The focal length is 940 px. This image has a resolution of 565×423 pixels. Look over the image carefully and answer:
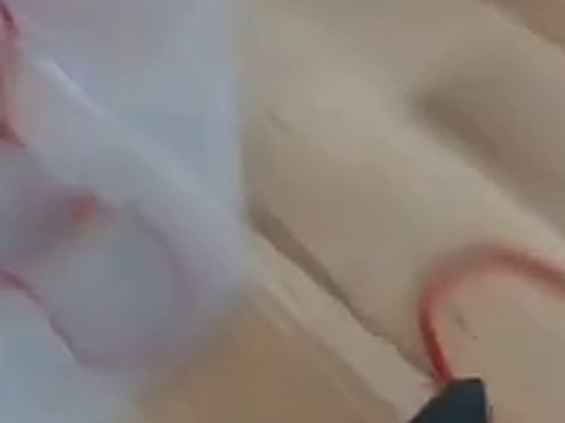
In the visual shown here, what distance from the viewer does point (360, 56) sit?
0.247 m

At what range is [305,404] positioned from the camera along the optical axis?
0.194 metres

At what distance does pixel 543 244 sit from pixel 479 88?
4.9 cm

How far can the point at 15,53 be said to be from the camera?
25.9cm

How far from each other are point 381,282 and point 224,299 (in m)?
0.034

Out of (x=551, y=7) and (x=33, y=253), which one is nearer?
(x=33, y=253)

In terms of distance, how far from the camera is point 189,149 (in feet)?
0.772

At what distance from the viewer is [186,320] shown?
8.19 inches

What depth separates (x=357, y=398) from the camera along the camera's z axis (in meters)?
0.193

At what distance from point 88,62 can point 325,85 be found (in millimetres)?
61

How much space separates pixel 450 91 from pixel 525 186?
0.035 meters

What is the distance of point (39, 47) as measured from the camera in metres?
0.261

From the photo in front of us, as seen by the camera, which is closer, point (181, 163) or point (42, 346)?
point (42, 346)

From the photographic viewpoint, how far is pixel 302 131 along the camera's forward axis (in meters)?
0.234

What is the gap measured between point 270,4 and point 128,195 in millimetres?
70

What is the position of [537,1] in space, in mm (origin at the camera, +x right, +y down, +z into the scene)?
(69, -57, 249)

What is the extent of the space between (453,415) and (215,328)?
12.3 centimetres

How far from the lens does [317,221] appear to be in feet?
0.719

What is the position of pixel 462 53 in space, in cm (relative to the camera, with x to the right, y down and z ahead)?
(4.7, -4.1, 24.3)

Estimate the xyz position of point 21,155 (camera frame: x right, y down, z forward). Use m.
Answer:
(-0.060, -0.013, 0.240)
